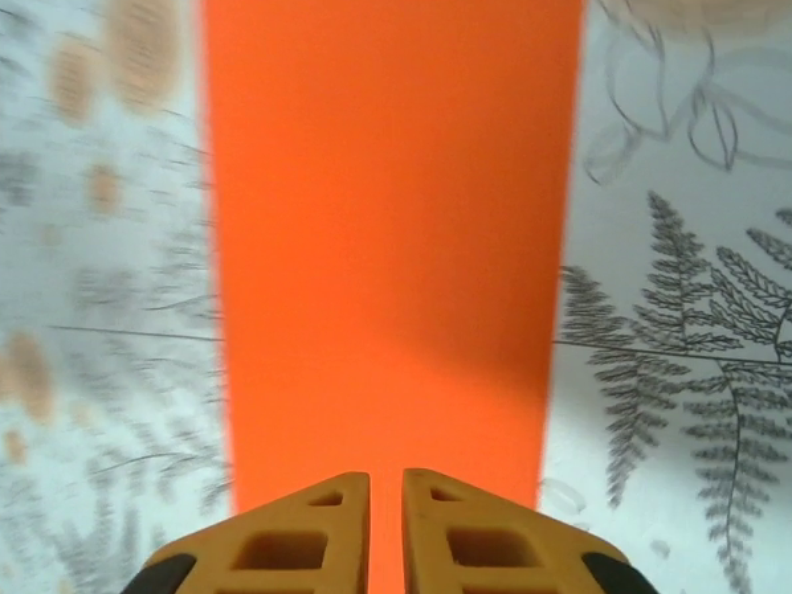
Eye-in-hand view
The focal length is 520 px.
Straight-line range from the fingertips to the bright orange paper sheet located at (392, 126): 3 inches.
